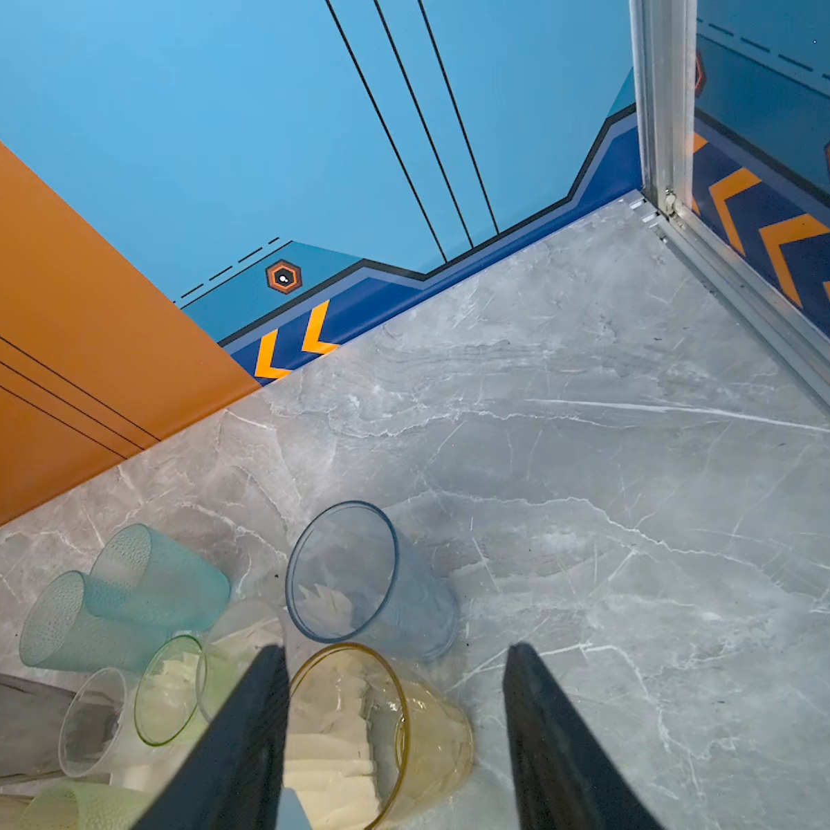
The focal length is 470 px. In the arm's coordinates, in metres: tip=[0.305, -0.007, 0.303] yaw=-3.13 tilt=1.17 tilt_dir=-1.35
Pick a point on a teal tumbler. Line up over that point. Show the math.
Teal tumbler: at (153, 583)
Going straight down, the gripper lands at: (594, 746)
Gap right in the picture ≈ -0.340 m
Gap up in the picture ≈ 0.119 m
Picture right, in the arm's axes = (cos(yaw), sin(yaw)) = (cos(-3.13), sin(-3.13)) = (-1.000, -0.012)
Picture up, in the arm's axes = (-sin(yaw), cos(yaw)) = (0.012, -1.000)
Move = gap right × picture right + gap up × picture up = -0.340 × (-1.000, -0.012) + 0.119 × (0.012, -1.000) = (0.341, -0.115) m
Target = tip + move = (0.305, -0.007) + (0.341, -0.115) = (0.646, -0.122) m
Length of the move = √(0.341² + (-0.115)²) = 0.360 m
Lined up already (within 0.02 m)? 0.360 ≥ 0.02, so no
